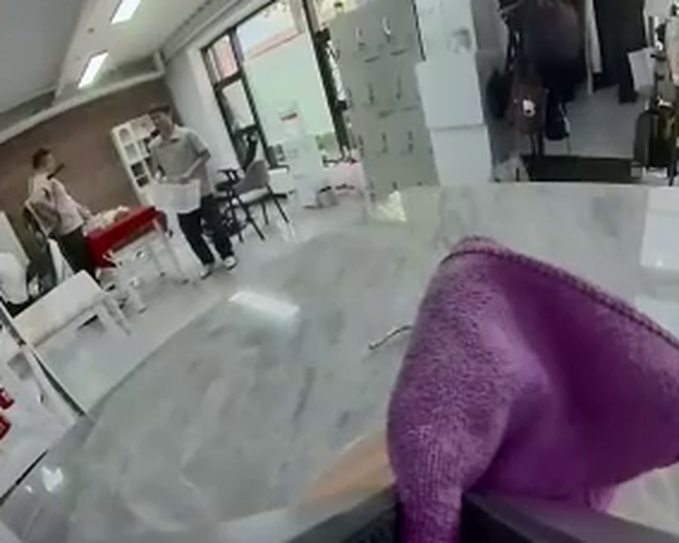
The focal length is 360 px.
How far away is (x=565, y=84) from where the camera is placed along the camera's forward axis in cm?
187.0

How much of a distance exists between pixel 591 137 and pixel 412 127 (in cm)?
145.2

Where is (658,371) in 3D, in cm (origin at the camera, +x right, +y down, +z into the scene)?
(9.0, 2.8, 7.5)

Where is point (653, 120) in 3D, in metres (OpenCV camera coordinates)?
(2.030, -1.106, 1.772)

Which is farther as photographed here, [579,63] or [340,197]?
[340,197]

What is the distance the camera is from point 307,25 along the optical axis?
3.986m

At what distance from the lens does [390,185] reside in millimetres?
3459

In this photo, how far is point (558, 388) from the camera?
9.0 centimetres

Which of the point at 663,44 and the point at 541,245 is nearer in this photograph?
the point at 541,245

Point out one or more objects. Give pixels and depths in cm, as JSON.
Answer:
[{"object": "purple cloth", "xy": [536, 395], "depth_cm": 8.9}]

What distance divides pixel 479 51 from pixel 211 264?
2.915 meters

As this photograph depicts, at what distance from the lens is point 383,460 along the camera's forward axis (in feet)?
0.456

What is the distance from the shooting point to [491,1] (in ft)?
7.330

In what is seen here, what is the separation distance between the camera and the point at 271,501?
0.148 meters

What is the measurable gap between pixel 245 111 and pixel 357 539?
6066mm

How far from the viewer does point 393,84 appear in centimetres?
285.1

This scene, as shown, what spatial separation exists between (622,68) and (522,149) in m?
0.943

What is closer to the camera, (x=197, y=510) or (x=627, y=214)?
(x=197, y=510)
